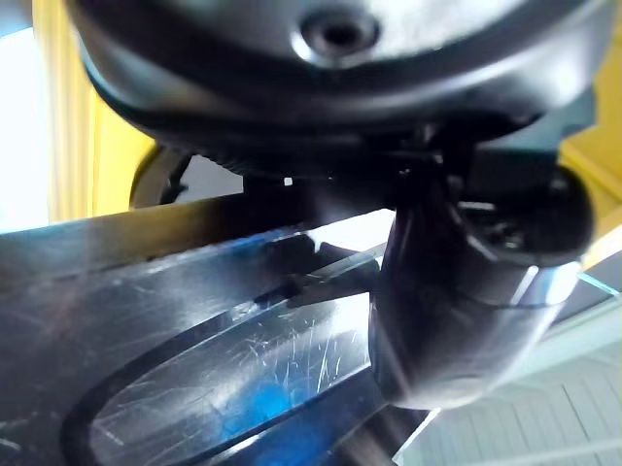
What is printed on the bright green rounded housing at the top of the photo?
The housing is black, not green, and no print is visible on it.

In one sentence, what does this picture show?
It shows a close-up of glossy black mechanical parts and a scratched, shiny dark surface, with yellow and bright areas behind them.

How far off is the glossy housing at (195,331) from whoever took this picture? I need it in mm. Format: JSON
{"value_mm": 85}

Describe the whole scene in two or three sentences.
Shiny black mechanical parts fill most of the view, with a rounded housing at the top and a rounded, tapering part hanging down on the right. On the left is a scratched, glossy dark surface with a curved outline and a blue reflection. Yellow areas and a very bright patch show in the background, with a pale lined surface at the lower right.

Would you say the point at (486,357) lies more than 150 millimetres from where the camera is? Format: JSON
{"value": false}

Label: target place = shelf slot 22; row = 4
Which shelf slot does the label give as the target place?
Slot 22

